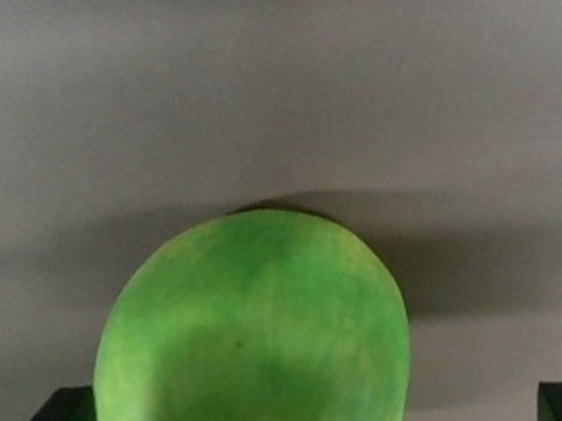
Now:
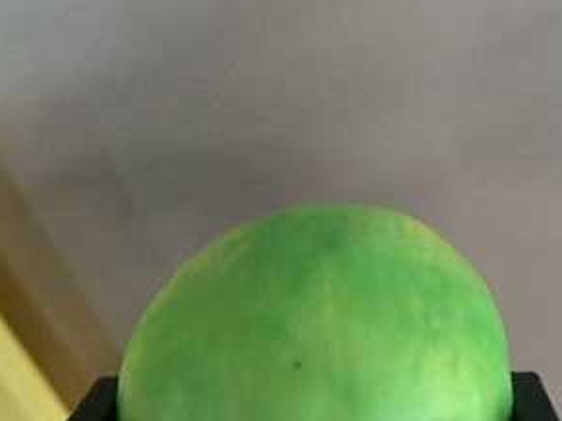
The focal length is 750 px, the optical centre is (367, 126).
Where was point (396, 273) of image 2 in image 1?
moved
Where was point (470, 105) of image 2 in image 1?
out of view
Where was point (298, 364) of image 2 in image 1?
moved
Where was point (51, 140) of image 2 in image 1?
out of view
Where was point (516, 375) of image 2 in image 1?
on the gripper
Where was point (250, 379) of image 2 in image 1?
moved
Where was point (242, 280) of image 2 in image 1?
moved
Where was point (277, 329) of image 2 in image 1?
moved
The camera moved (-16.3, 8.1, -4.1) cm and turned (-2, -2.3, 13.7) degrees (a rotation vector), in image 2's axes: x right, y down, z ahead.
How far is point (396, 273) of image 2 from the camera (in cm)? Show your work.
Same point in image 1: it moved, so can't triangulate
Estimated depth ~ 13.9 cm
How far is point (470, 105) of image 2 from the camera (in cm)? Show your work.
Same point in image 1: out of view, so can't triangulate
Estimated depth ~ 27.8 cm
